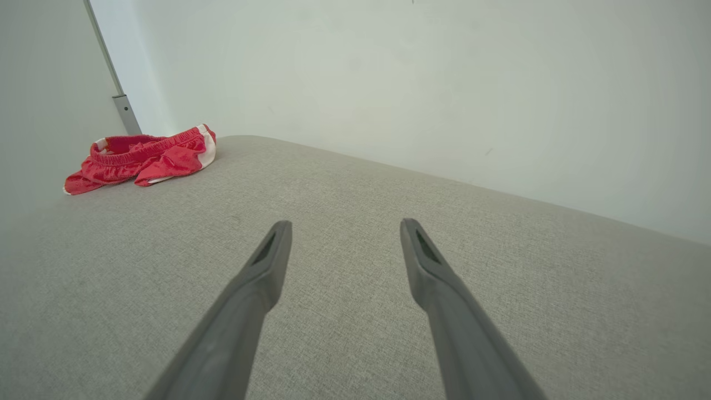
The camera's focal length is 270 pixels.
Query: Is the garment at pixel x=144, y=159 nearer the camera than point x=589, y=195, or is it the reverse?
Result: Of the garment at pixel x=144, y=159 and point x=589, y=195, the camera is closer to the garment at pixel x=144, y=159.
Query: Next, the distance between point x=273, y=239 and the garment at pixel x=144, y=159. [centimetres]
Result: The direct distance between point x=273, y=239 and the garment at pixel x=144, y=159 works out to 43.3 centimetres.
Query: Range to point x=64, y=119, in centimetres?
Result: Measured from the camera, point x=64, y=119 is 81.1 centimetres away.
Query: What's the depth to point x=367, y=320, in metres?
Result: The depth of point x=367, y=320 is 0.203 metres.
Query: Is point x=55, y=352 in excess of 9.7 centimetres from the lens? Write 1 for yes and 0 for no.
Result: 1
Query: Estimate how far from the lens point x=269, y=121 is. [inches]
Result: Measured from the camera, point x=269, y=121 is 30.9 inches away.
